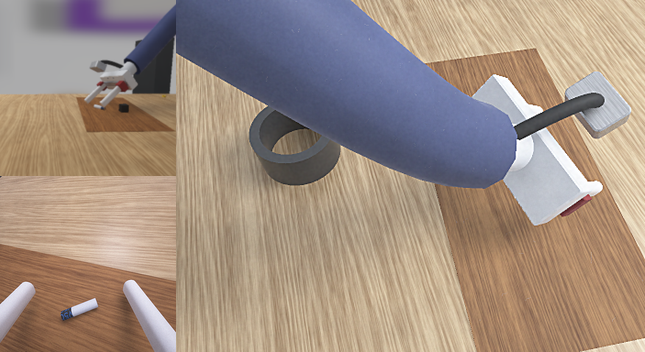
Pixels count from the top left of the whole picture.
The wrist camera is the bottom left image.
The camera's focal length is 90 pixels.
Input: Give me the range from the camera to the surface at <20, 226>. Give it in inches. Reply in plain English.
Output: The depth is 7.6 in.
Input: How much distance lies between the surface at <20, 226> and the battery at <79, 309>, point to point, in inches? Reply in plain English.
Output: approx 8.6 in
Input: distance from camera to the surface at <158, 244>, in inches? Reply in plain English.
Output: Approximately 5.3 in.
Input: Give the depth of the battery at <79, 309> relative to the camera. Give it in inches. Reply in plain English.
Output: That's 3.9 in.
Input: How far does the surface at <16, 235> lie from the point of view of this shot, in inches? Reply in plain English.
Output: Looks like 7.1 in.
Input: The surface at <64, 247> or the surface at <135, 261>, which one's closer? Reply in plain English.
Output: I'd say the surface at <135, 261>.
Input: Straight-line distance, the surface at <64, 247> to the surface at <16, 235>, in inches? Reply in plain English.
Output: Approximately 4.6 in.
